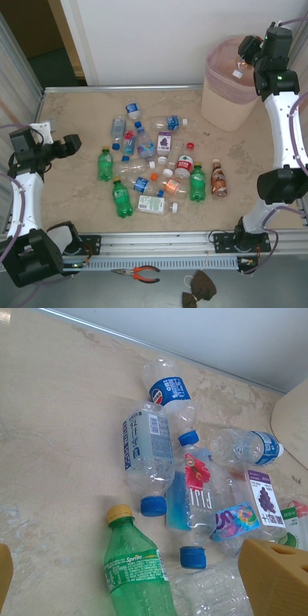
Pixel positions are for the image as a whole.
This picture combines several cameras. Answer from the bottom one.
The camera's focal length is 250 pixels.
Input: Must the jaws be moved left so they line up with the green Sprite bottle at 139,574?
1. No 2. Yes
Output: 1
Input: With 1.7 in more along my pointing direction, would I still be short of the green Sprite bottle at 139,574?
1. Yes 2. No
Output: 1
